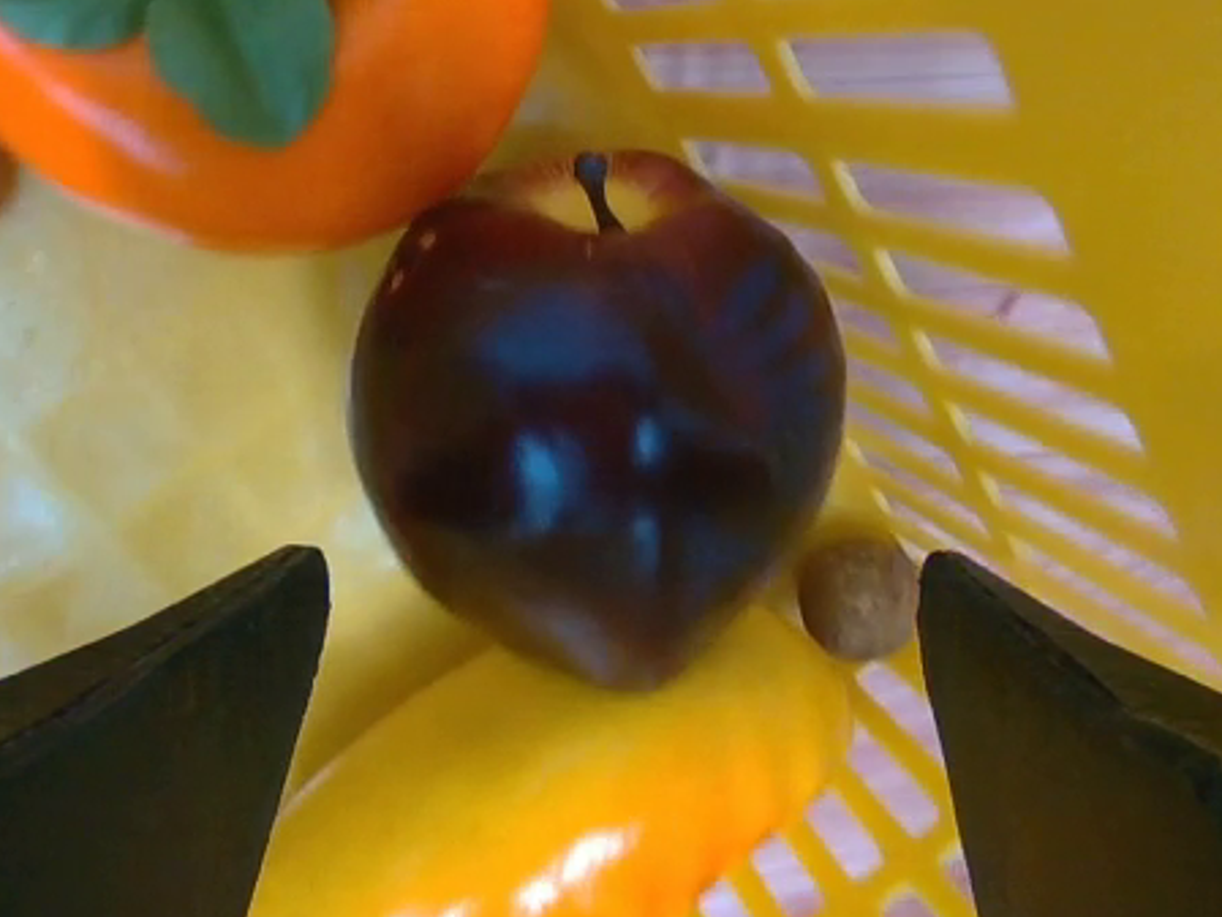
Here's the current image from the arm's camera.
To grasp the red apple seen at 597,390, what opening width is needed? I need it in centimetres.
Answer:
It measures about 7.2 cm.
